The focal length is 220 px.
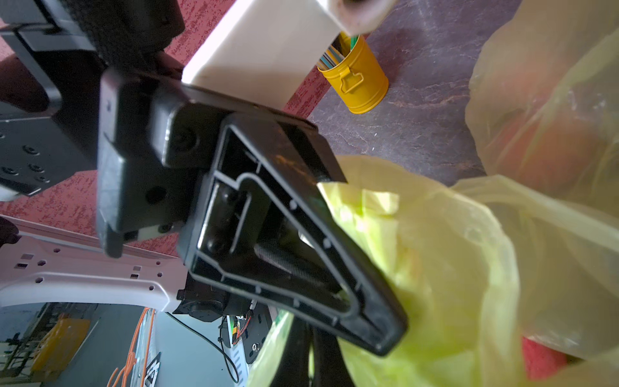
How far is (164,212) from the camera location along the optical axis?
8.3cm

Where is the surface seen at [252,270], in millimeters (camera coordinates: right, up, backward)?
(-21, -30, -87)

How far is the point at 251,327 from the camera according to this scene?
40.0 centimetres

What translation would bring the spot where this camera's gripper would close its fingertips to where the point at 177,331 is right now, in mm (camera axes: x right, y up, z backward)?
(-352, -311, -496)

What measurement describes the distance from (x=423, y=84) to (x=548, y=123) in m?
0.259

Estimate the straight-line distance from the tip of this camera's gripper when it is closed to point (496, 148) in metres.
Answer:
0.216

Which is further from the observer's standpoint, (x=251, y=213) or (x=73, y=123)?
(x=73, y=123)

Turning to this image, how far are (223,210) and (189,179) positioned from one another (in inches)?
0.69

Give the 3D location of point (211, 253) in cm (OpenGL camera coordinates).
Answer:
(-3.6, -2.3, -8.4)

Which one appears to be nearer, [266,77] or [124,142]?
[124,142]

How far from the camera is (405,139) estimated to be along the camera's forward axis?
356 millimetres

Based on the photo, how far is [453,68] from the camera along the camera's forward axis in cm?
35.0

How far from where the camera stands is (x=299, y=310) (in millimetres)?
76

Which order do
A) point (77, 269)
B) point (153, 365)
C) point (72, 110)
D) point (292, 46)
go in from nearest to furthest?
point (292, 46) → point (72, 110) → point (77, 269) → point (153, 365)

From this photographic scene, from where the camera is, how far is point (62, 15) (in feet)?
0.315

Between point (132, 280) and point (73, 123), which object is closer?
point (73, 123)

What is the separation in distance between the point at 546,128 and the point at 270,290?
212 mm

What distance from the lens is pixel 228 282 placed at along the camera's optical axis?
0.084 m

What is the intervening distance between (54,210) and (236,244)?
695mm

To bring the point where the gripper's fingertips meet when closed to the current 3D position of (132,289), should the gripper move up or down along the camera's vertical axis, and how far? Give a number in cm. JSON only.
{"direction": "down", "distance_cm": 7.7}

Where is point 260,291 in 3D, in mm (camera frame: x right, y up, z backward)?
(-17, -36, -82)

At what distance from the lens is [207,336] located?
49.1cm

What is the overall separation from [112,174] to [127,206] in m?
0.011

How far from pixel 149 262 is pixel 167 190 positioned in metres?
0.331

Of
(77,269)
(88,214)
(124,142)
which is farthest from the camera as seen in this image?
(88,214)

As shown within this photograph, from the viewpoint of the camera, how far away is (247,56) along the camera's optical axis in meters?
0.084

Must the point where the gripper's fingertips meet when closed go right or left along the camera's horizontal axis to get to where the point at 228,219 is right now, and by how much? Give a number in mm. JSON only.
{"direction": "left", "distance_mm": 31}
